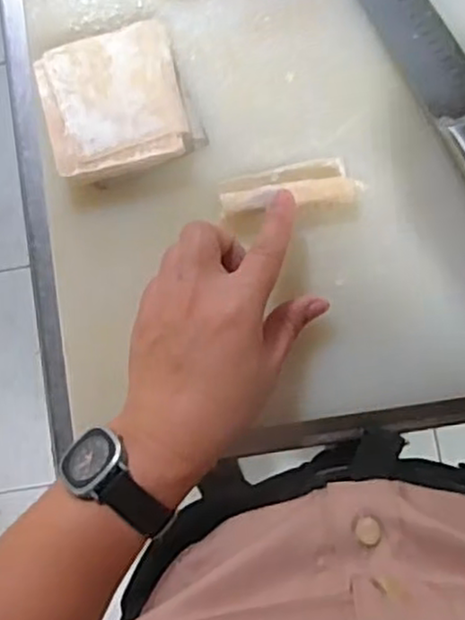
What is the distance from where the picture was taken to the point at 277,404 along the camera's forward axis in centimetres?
41.9

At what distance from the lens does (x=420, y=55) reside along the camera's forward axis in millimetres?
436

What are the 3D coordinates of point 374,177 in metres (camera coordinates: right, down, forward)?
(0.087, -0.082, 0.435)

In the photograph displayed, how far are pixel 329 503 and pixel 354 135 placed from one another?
0.23 m

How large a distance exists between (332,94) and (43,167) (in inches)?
7.35

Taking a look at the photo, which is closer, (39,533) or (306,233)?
(39,533)

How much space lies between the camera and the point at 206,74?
1.458 ft

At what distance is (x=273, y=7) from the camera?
44.9 centimetres

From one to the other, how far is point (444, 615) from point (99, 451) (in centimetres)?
18.5

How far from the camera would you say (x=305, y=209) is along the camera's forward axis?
435 millimetres

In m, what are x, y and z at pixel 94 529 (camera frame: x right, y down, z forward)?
(-0.066, 0.105, 0.338)

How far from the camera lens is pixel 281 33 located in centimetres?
44.7

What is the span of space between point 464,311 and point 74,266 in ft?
0.79

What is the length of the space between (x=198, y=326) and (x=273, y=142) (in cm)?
14.3

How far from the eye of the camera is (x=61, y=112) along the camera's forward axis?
1.394 ft

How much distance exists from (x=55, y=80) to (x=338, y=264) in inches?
8.11

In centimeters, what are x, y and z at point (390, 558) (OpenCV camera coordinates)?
(6.6, 10.5, 30.1)

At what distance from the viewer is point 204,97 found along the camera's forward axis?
0.44 m

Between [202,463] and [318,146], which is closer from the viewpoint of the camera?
[202,463]

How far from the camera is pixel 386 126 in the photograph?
17.19 inches

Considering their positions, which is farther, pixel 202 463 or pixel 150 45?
pixel 150 45
